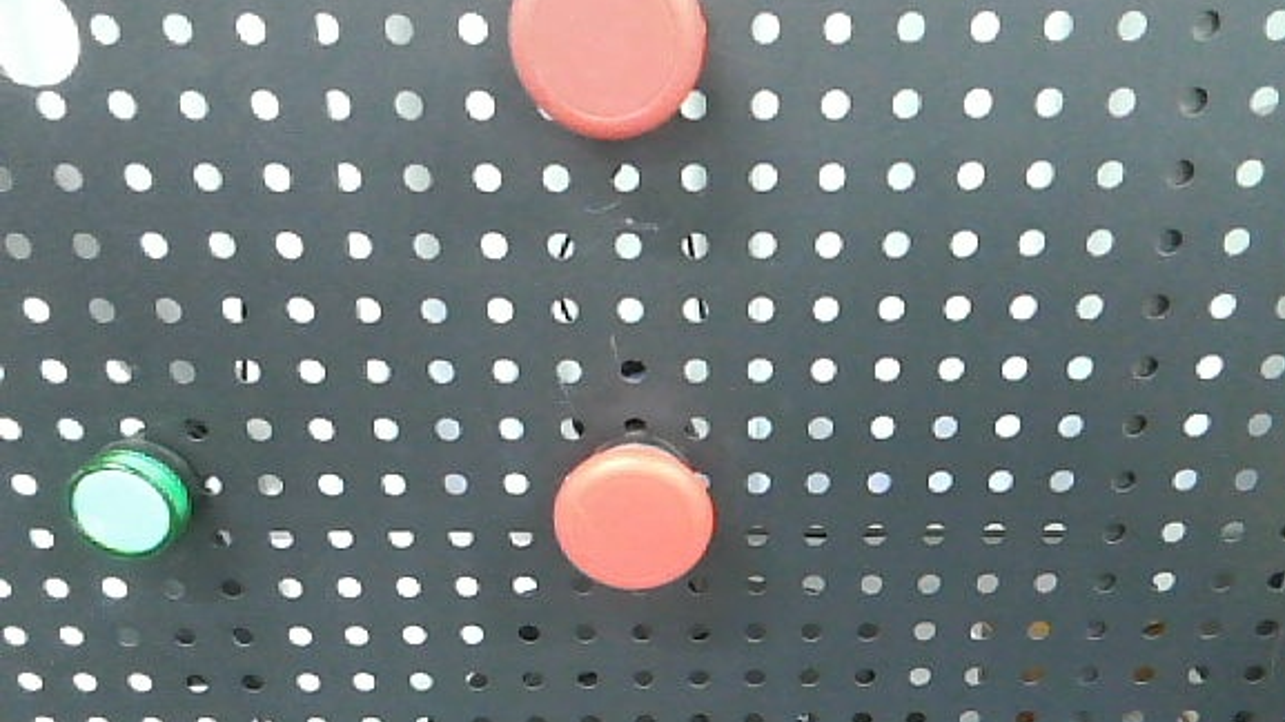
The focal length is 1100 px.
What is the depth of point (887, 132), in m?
0.25
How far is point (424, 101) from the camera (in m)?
0.24
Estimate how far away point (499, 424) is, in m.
0.28
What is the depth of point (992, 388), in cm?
27.3
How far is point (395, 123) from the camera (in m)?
0.25
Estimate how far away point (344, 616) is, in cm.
30.3
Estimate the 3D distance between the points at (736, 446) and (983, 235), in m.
0.08
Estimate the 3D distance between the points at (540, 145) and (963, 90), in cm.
9.5
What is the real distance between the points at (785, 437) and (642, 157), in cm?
7.8
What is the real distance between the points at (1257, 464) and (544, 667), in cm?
19.9
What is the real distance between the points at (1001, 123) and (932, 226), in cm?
2.7
